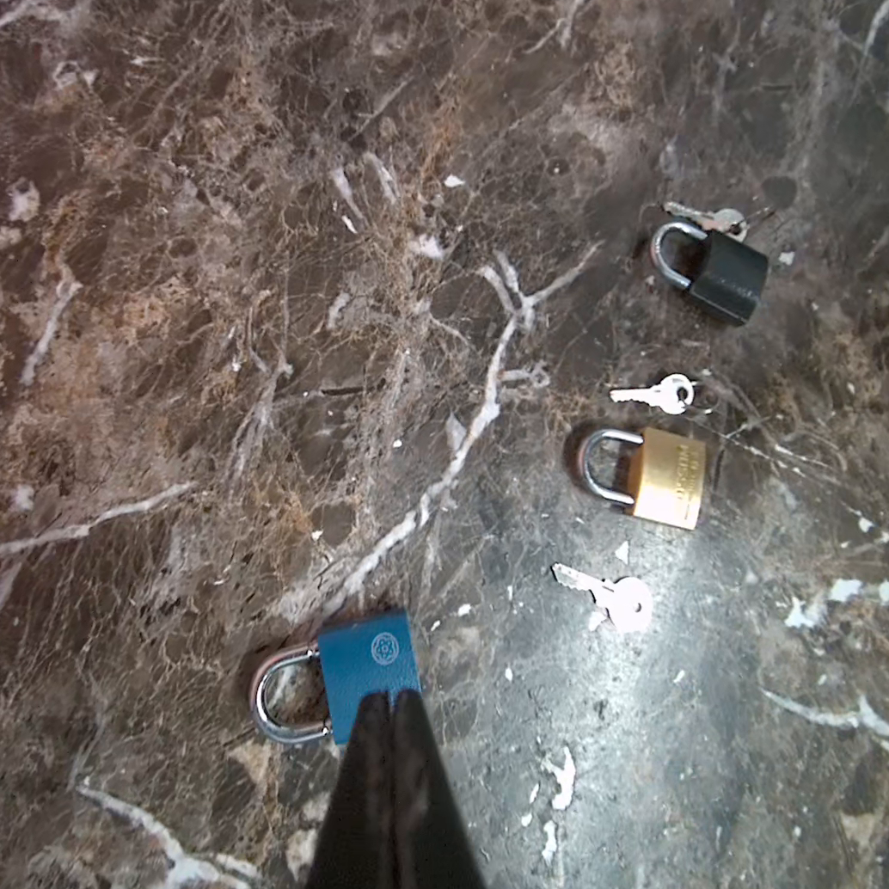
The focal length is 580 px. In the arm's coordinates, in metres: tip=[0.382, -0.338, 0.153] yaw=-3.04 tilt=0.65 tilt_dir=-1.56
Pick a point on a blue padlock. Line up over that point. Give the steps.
Blue padlock: at (368, 662)
Where the gripper would land: (359, 598)
Gap right in the picture ≈ 0.003 m
Gap up in the picture ≈ -0.018 m
Picture right, in the arm's axes = (cos(yaw), sin(yaw)) = (cos(-3.04), sin(-3.04)) = (-0.995, -0.101)
Picture up, in the arm's axes = (-sin(yaw), cos(yaw)) = (0.101, -0.995)
Move = gap right × picture right + gap up × picture up = 0.003 × (-0.995, -0.101) + (-0.018) × (0.101, -0.995) = (-0.005, 0.018) m
Goal = tip + move = (0.382, -0.338) + (-0.005, 0.018) = (0.377, -0.320) m
Length of the move = √((-0.005)² + 0.018²) = 0.019 m
Lined up before moving (within 0.02 m)? 0.019 < 0.02, so yes
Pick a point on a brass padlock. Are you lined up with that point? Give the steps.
Brass padlock: at (666, 465)
Where the gripper would land: (359, 598)
Gap right in the picture ≈ 0.125 m
Gap up in the picture ≈ 0.048 m
Picture right, in the arm's axes = (cos(yaw), sin(yaw)) = (cos(-3.04), sin(-3.04)) = (-0.995, -0.101)
Picture up, in the arm's axes = (-sin(yaw), cos(yaw)) = (0.101, -0.995)
Move = gap right × picture right + gap up × picture up = 0.125 × (-0.995, -0.101) + 0.048 × (0.101, -0.995) = (-0.120, -0.060) m
Goal = tip + move = (0.382, -0.338) + (-0.120, -0.060) = (0.262, -0.398) m
Length of the move = √((-0.120)² + (-0.060)²) = 0.134 m
Lined up (within 0.02 m)? 0.134 ≥ 0.02, so no
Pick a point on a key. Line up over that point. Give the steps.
Key: at (672, 394)
Where the gripper would land: (359, 598)
Gap right in the picture ≈ 0.135 m
Gap up in the picture ≈ 0.077 m
Picture right, in the arm's axes = (cos(yaw), sin(yaw)) = (cos(-3.04), sin(-3.04)) = (-0.995, -0.101)
Picture up, in the arm's axes = (-sin(yaw), cos(yaw)) = (0.101, -0.995)
Move = gap right × picture right + gap up × picture up = 0.135 × (-0.995, -0.101) + 0.077 × (0.101, -0.995) = (-0.127, -0.090) m
Goal = tip + move = (0.382, -0.338) + (-0.127, -0.090) = (0.255, -0.428) m
Length of the move = √((-0.127)² + (-0.090)²) = 0.156 m
Lined up before moving (within 0.02 m)? 0.156 ≥ 0.02, so no
